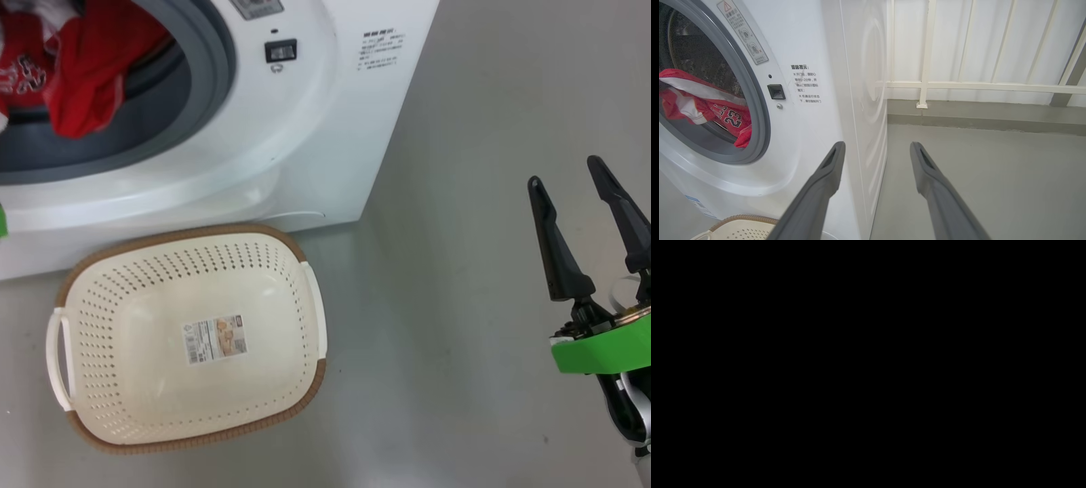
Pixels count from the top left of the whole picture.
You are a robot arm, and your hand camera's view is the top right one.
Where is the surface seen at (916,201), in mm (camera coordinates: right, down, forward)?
(168, 258, 615)

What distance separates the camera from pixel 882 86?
53.2 cm

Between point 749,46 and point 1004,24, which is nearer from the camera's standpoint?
point 749,46

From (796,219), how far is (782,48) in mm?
195

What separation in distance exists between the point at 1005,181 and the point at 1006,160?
0.505 feet

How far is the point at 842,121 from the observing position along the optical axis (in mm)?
233

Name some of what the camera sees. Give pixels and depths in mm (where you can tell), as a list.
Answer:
- white railing [958,83]: 1071 mm
- red jersey [702,106]

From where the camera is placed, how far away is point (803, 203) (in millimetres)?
66

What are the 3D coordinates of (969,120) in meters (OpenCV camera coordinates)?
(0.604, -0.083, 1.011)

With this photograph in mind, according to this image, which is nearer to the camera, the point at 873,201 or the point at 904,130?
the point at 873,201

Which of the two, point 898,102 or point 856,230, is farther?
point 898,102

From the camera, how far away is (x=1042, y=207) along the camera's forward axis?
555 mm

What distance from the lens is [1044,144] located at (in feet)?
2.809

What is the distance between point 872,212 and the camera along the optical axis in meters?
0.506

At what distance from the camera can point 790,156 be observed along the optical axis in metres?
0.305

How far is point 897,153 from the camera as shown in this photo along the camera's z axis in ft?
2.817

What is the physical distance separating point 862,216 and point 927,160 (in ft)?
1.170

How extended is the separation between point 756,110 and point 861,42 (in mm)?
212
